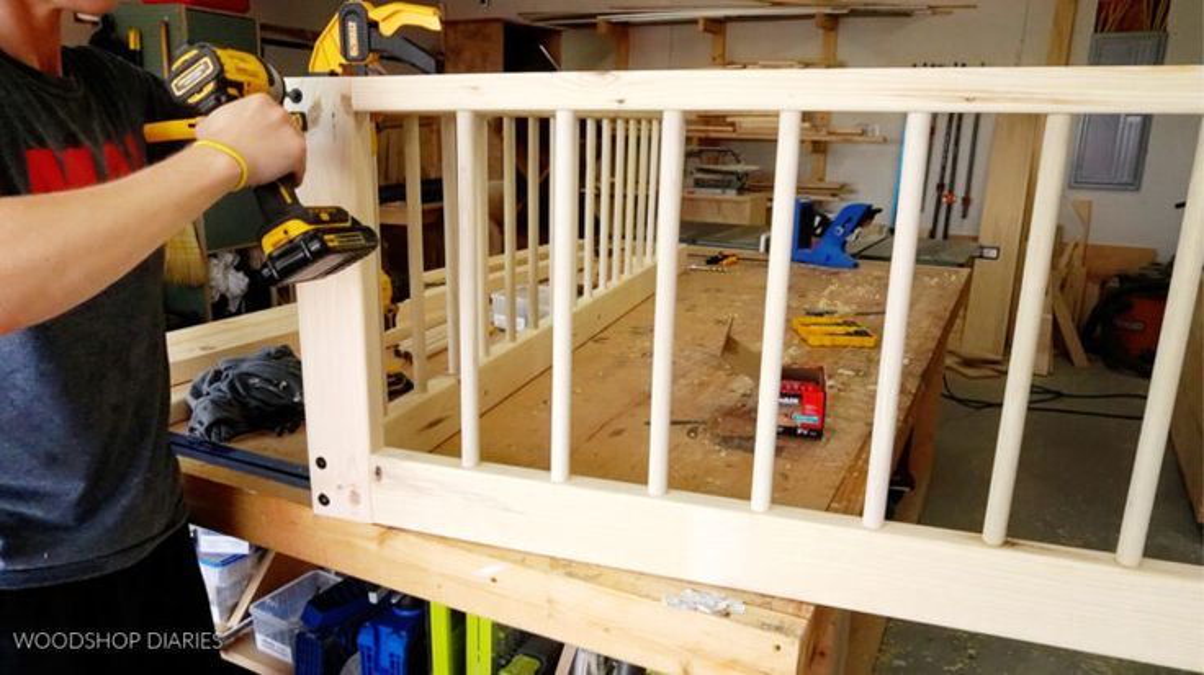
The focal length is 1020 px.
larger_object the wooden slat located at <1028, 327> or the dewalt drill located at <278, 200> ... The wooden slat.
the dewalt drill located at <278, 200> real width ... 0.063 metres.
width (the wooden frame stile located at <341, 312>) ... 0.074 metres.
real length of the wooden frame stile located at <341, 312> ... 0.401 metres.
